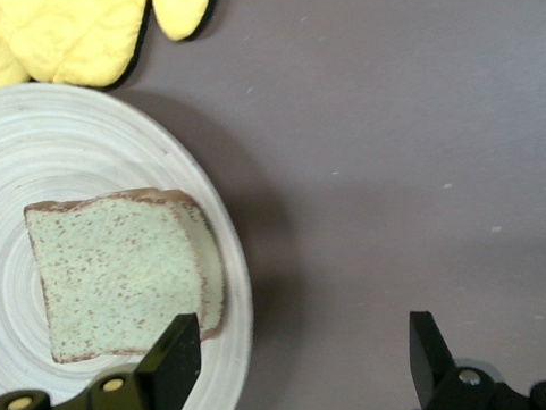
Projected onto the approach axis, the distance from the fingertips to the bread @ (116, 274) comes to 13 centimeters.
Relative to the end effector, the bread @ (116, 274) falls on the left.
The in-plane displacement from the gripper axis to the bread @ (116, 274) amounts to 13 centimeters left and 3 centimeters down.
